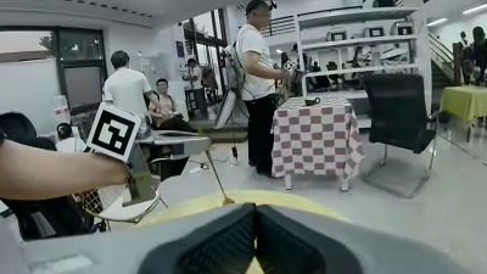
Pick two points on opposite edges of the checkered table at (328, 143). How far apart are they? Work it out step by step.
True size ≈ 71.3 cm
Endpoints: (273, 143), (360, 143)
Size in the image = 360 - 273 = 87 px
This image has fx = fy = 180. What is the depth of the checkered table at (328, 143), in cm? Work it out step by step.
Depth = focal length · true size / size in the image = 180 · 71.3 / 87 = 147.5 cm
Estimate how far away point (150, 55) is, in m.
3.867
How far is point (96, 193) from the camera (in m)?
1.006
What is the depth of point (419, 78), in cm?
98.2
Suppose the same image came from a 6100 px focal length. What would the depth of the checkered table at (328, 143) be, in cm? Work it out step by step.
Depth = focal length · true size / size in the image = 6100 · 71.3 / 87 = 4999.2 cm
